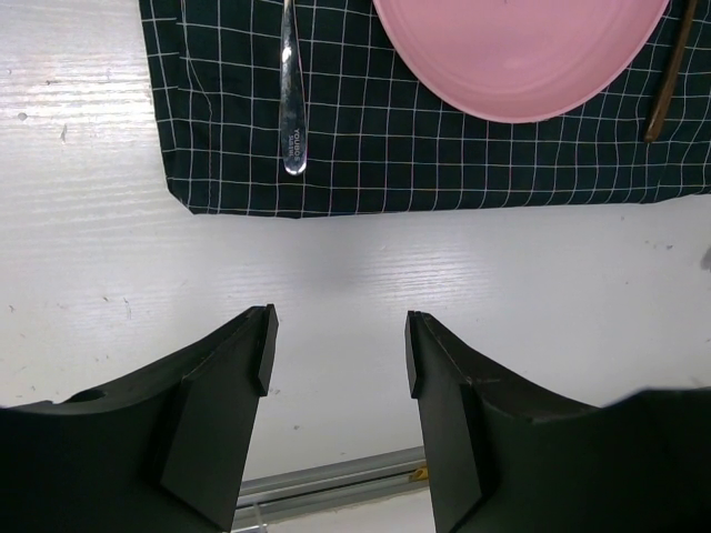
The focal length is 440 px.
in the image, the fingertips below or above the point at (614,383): above
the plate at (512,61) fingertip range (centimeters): 21.8
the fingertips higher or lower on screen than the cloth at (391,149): lower
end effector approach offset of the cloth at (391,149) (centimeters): 14.9
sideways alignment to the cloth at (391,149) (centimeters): right: 2.7
